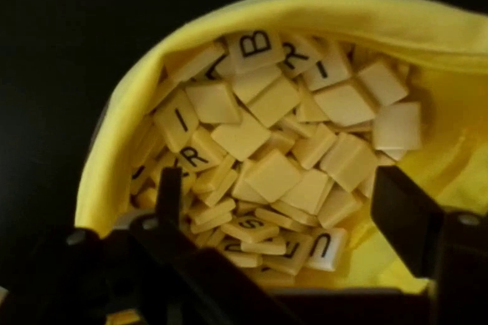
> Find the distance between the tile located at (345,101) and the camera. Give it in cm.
It's 17 centimeters away.
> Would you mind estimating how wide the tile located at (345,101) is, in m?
0.02 meters
